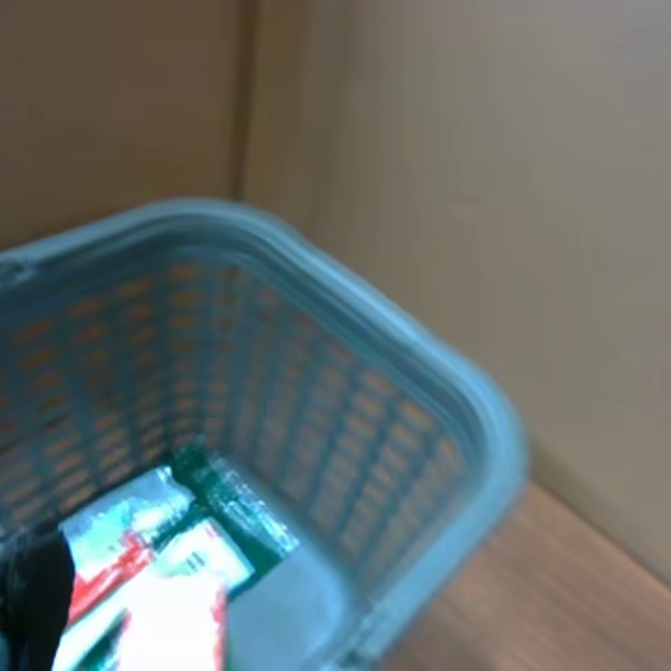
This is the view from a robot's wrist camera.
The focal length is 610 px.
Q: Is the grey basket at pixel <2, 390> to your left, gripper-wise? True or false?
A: true
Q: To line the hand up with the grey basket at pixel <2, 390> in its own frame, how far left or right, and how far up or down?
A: left 0.239 m / down 0.123 m
